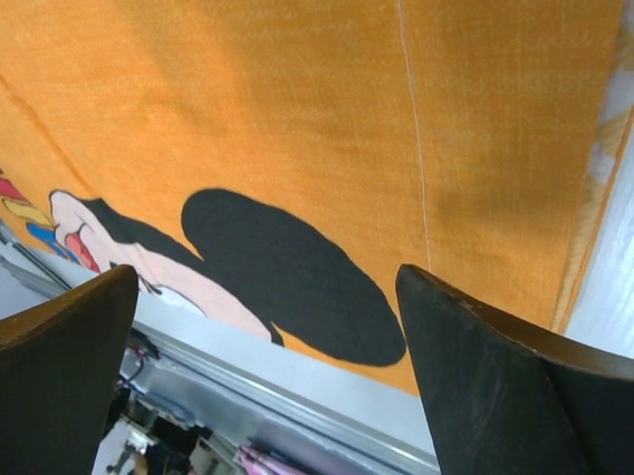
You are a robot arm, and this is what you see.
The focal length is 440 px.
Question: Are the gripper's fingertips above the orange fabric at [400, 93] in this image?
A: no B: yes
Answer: A

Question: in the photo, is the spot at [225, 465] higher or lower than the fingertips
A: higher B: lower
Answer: B

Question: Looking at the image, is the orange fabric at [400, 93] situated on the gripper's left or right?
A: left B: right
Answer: B

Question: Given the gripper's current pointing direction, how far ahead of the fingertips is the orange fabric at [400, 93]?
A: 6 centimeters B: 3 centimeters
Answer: B

